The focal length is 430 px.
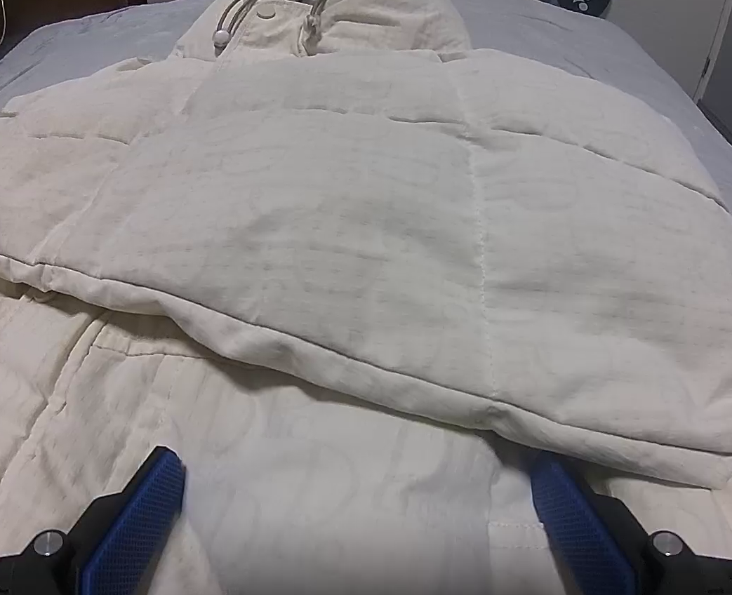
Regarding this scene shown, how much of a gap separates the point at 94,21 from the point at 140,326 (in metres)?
1.091

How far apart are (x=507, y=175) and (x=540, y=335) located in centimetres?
5.6

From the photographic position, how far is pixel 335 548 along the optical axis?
81 millimetres

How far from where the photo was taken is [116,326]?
12.5cm

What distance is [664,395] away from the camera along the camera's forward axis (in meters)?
0.095

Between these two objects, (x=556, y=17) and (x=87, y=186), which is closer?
(x=87, y=186)

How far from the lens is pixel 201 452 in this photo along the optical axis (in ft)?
0.317

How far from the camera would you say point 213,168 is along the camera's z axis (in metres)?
0.132

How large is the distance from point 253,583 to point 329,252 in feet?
0.266

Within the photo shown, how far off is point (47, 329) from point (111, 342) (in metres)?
0.034

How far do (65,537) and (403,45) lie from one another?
0.312 meters

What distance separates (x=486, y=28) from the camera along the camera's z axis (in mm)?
484

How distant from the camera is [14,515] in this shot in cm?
7.7

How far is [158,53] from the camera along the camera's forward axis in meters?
0.434

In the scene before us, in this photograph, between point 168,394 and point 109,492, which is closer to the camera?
point 109,492

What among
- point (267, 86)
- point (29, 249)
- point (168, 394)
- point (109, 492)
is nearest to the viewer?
point (109, 492)

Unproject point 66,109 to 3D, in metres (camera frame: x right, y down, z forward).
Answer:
(-0.177, -0.117, 0.196)

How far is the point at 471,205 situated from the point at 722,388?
100mm

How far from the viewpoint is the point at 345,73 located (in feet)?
0.568

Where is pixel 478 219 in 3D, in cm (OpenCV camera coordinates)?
(3.2, -2.2, 11.9)

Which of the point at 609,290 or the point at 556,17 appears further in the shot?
the point at 556,17

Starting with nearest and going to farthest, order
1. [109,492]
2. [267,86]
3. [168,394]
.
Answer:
[109,492] < [168,394] < [267,86]

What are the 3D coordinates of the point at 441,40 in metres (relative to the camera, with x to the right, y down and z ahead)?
(0.054, -0.188, 0.272)
